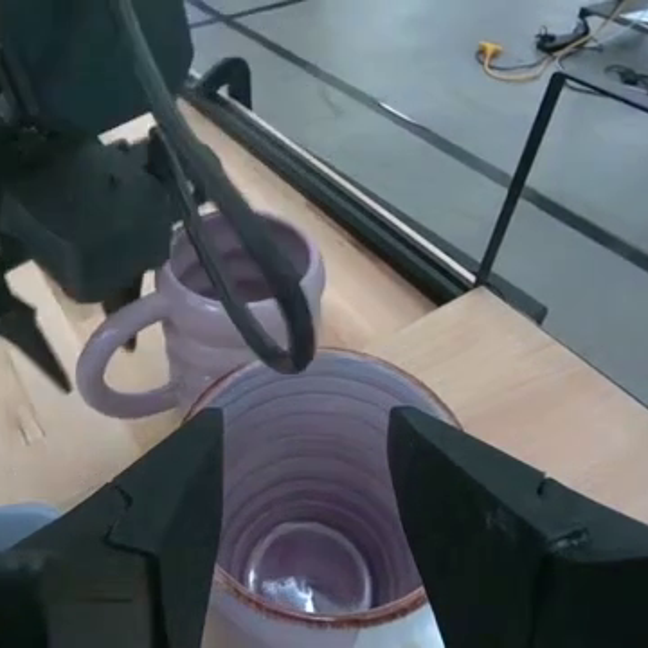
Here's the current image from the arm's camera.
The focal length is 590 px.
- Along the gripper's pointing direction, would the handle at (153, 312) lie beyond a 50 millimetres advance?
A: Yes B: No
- A
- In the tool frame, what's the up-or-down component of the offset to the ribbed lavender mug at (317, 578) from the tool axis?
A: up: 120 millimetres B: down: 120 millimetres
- B
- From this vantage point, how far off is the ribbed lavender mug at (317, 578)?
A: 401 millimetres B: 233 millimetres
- B
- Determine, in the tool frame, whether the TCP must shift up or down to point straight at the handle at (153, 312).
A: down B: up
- A
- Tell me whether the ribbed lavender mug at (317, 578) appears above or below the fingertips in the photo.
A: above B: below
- B
